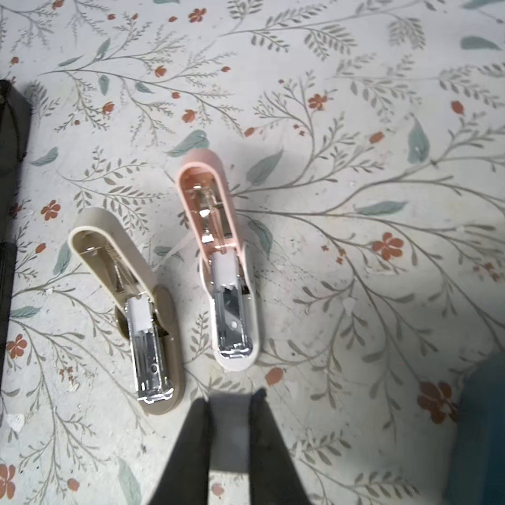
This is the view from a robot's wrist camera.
Query: How much jaw opening does the pink stapler at (202, 185) require?
1: 0.027 m
2: 0.017 m
3: 0.045 m
Result: 1
Query: Guess the length of the pink stapler at (202, 185).
1: 0.205 m
2: 0.111 m
Result: 2
